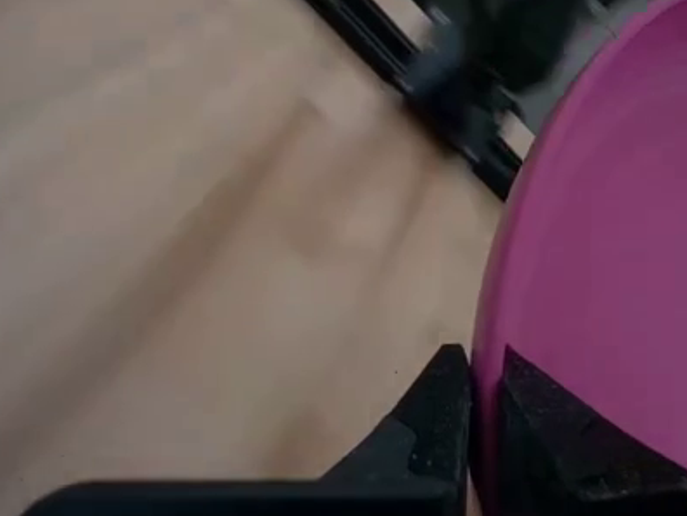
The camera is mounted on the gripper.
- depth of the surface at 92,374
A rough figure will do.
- Approximately 34 cm.
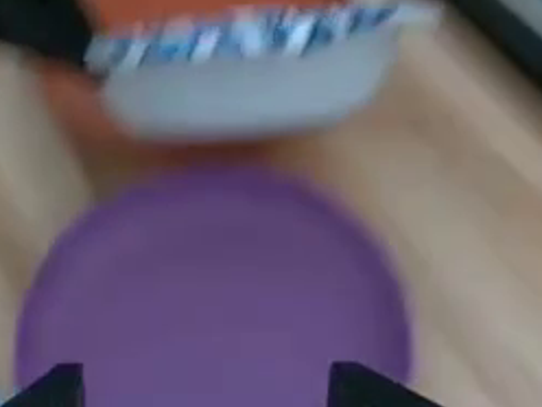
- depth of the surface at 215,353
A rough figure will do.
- Approximately 36 cm.
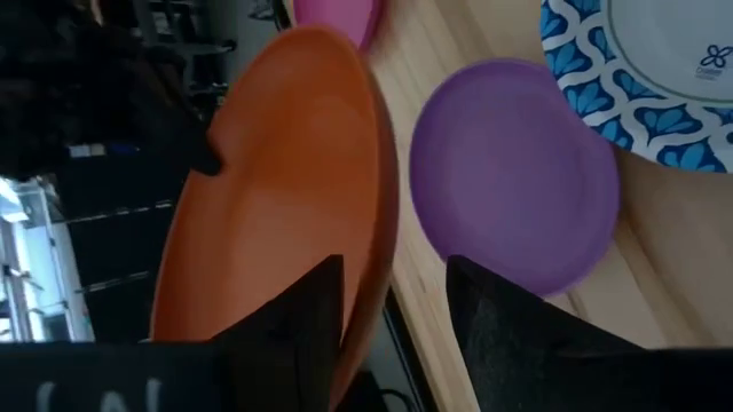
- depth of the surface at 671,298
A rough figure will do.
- Approximately 24 cm.
